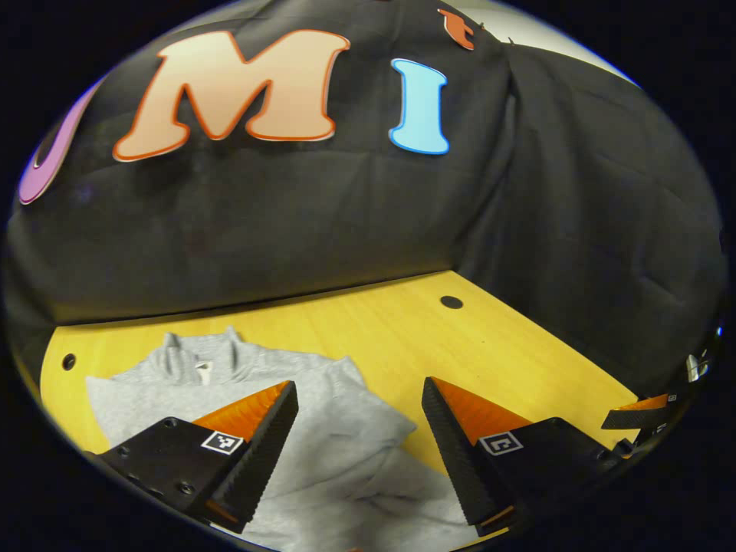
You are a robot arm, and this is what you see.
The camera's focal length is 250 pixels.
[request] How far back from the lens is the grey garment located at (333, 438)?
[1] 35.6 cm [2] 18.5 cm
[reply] 2
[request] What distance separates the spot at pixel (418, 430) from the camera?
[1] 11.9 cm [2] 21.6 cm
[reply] 2
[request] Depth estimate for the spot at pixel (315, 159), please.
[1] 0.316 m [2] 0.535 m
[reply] 1
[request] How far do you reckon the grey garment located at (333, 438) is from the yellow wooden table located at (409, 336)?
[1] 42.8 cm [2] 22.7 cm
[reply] 2
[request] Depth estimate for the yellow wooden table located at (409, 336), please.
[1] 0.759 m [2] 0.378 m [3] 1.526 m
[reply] 2
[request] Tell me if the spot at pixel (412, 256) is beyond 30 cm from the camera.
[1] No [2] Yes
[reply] 2
